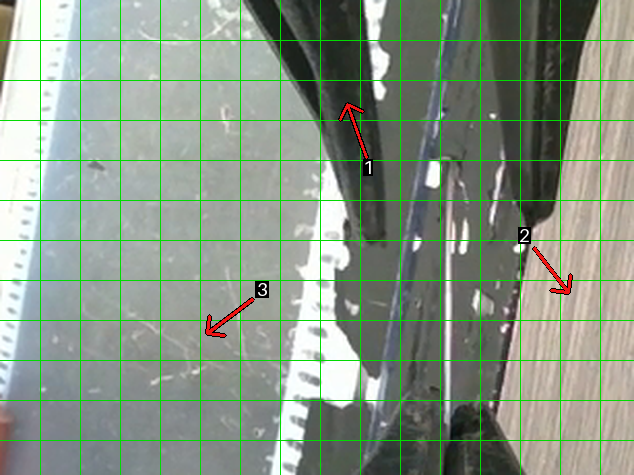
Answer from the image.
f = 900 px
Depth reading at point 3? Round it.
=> 19 in
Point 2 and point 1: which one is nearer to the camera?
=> point 1
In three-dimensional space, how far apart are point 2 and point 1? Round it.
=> 7 in
